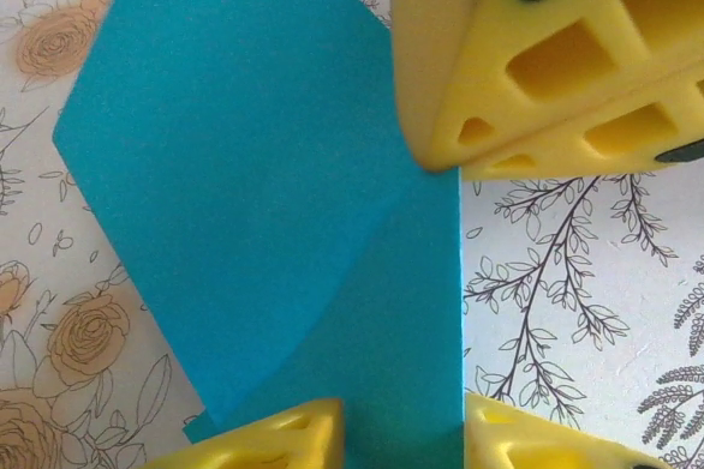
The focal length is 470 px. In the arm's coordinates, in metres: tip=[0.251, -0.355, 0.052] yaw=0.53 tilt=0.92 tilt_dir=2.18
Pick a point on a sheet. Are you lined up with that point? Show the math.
Sheet: at (242, 175)
Where the gripper would land if it went straight down: (397, 418)
Offset right in the picture ~ -0.037 m
Offset up in the picture ~ 0.059 m
Picture right, in the arm's axes = (cos(yaw), sin(yaw)) = (cos(0.53), sin(0.53)) = (0.863, 0.506)
Picture up, in the arm's axes = (-sin(yaw), cos(yaw)) = (-0.506, 0.863)
Move = offset right * picture right + offset up * picture up = -0.037 * (0.863, 0.506) + 0.059 * (-0.506, 0.863) = (-0.062, 0.032) m
Target = tip + move = (0.251, -0.355) + (-0.062, 0.032) = (0.189, -0.323) m
Distance to move = sqrt((-0.062)**2 + 0.032**2) = 0.070 m
Lined up (within 0.02 m)? 0.070 >= 0.02, so no
